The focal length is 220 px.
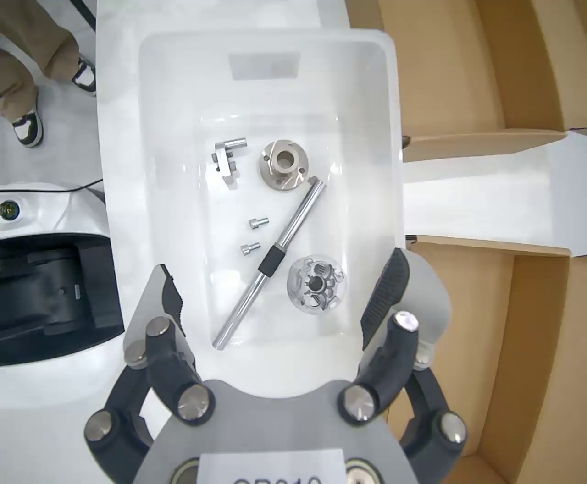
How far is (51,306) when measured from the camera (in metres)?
0.53

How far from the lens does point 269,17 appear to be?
0.820ft

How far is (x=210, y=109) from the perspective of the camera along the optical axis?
0.808 ft

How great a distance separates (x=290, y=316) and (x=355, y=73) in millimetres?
266

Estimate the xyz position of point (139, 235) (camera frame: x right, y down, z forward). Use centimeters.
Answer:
(-17.1, -0.3, 25.3)

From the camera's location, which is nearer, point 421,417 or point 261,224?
point 421,417

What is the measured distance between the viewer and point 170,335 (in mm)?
76

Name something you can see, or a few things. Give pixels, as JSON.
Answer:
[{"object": "clear tray", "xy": [152, 136]}]

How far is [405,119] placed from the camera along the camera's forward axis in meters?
0.27

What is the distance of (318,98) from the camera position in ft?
0.78

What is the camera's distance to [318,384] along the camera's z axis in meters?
0.27

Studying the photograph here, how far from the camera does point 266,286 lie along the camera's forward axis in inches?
10.39

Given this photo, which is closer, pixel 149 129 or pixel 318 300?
pixel 149 129

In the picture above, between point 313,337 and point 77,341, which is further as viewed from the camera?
point 77,341

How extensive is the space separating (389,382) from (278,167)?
216 millimetres

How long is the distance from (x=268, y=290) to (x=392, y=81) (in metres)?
0.24

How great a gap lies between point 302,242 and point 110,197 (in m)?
0.23

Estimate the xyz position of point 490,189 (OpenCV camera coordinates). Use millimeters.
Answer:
(278, -66, 279)
